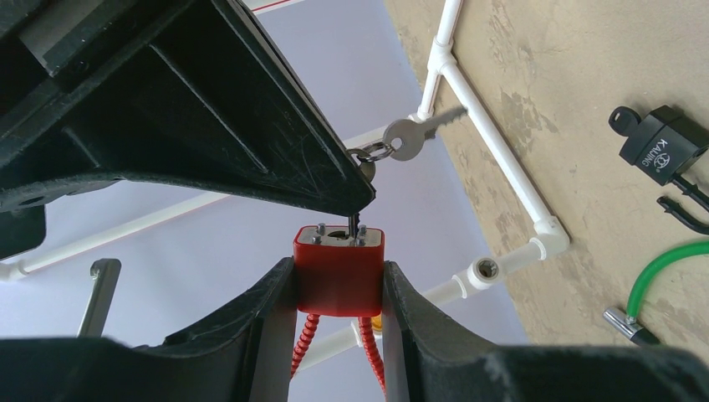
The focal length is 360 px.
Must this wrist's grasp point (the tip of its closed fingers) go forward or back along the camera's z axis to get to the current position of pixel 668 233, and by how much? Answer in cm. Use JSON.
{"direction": "forward", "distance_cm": 20.6}

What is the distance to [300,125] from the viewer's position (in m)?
0.114

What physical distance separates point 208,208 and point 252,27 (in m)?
0.703

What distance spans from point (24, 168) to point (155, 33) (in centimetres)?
6.0

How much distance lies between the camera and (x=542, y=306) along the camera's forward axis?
63.4 centimetres

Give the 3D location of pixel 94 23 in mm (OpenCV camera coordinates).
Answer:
(-66, -45, 88)

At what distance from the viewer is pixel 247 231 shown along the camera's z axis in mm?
746

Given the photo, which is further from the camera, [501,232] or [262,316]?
[501,232]

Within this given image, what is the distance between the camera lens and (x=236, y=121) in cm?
11.2

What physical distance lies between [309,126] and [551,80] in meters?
0.420

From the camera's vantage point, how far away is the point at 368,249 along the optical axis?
12.6 centimetres

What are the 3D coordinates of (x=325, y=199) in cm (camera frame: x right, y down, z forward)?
(-1.2, -0.1, 12.3)

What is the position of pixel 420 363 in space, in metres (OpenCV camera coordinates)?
(0.010, 0.025, 0.057)

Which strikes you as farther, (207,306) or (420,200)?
(420,200)

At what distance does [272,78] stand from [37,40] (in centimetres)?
5.8

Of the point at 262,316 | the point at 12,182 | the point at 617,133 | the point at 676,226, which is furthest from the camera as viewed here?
the point at 617,133

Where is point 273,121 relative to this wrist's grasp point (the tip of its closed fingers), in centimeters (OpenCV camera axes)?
(-1.9, -5.0, -3.6)

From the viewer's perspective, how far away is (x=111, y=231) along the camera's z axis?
699 millimetres

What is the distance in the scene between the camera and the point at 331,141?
0.382 feet

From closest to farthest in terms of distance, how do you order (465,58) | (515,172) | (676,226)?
(676,226)
(515,172)
(465,58)

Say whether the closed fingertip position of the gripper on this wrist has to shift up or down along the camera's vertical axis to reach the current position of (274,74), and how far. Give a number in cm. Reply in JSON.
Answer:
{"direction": "up", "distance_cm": 6.2}

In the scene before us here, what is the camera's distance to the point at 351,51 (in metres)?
0.844

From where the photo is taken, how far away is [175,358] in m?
0.043

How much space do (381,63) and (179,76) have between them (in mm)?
805

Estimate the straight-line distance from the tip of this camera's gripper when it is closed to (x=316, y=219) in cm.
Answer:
62.4

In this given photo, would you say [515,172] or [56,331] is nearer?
[515,172]

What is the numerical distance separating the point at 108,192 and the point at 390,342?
0.820m
